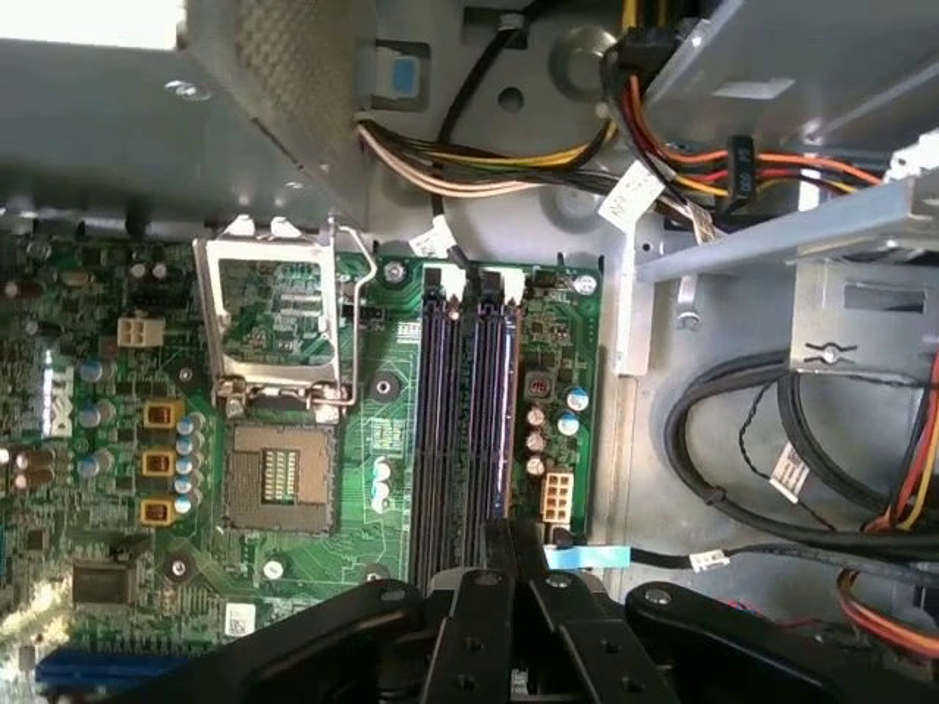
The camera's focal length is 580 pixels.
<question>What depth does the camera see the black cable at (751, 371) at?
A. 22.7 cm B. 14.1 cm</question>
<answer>A. 22.7 cm</answer>
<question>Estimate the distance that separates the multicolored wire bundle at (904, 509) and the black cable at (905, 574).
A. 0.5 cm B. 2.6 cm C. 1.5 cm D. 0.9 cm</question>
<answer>B. 2.6 cm</answer>
